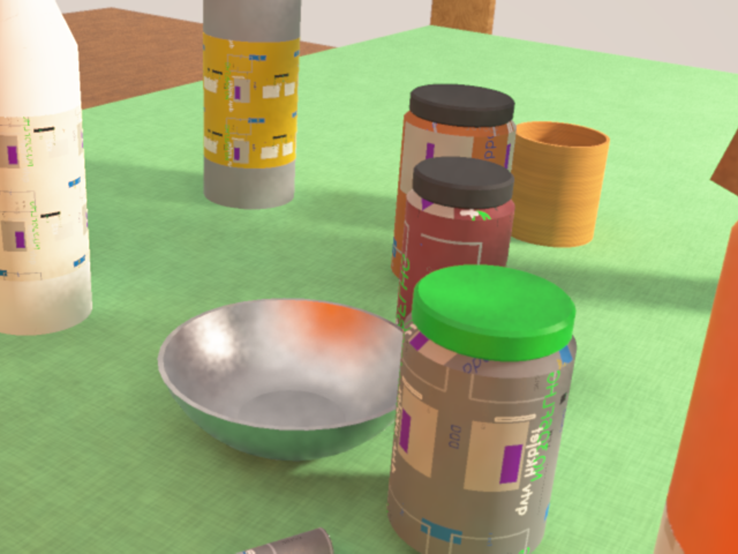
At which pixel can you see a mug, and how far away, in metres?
[557,182], 0.826 metres

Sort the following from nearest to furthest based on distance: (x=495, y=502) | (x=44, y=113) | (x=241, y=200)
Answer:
(x=495, y=502) → (x=44, y=113) → (x=241, y=200)

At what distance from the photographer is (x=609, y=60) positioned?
67.70 inches

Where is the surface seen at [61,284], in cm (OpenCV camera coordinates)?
(-20.6, 0.5, 63.4)

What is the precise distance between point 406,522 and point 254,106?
0.490m

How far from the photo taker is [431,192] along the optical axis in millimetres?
568

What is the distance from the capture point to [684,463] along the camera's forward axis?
241 millimetres

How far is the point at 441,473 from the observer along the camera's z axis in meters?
0.432

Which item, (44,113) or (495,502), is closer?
(495,502)

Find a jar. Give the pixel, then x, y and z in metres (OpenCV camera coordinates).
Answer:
(480,410), at (0.049, 0.058, 0.412)

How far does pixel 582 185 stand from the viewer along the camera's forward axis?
830 mm

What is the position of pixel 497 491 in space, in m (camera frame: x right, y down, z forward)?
(0.059, 0.097, 0.430)

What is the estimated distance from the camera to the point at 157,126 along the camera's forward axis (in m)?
1.122

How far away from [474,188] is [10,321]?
32.1 cm

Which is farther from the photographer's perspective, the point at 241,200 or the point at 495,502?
the point at 241,200

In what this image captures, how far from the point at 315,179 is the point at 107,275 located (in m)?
0.305

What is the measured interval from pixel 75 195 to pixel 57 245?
3.5 cm

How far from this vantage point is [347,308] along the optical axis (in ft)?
1.978

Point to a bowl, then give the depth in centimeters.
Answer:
(285, 375), 59.6 centimeters

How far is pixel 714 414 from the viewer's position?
224 millimetres
